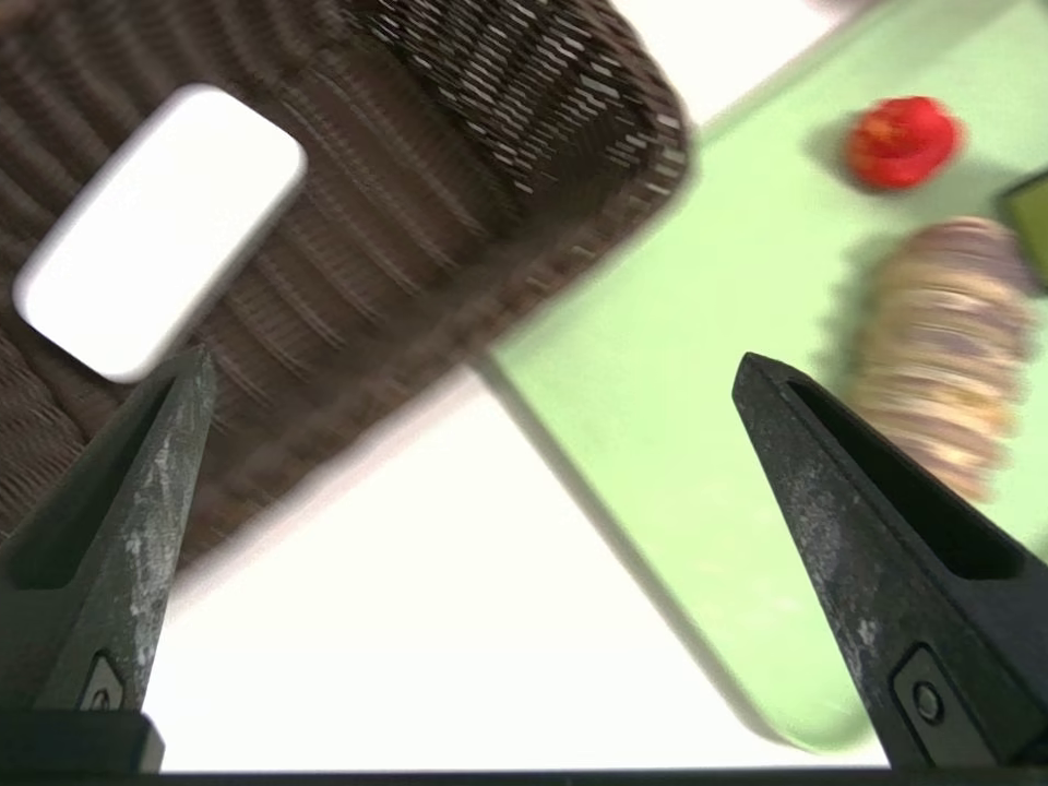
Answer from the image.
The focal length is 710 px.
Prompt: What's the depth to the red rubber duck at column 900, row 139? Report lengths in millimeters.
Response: ~332mm

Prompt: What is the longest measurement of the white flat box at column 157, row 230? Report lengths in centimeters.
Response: ~13.1cm

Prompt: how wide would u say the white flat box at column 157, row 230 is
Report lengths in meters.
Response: ~0.071m

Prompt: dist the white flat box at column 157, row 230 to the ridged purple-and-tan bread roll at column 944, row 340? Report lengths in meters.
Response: ~0.348m

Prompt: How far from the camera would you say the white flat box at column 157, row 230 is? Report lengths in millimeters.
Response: ~298mm

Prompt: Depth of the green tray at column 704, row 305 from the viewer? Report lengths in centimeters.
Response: ~34.9cm

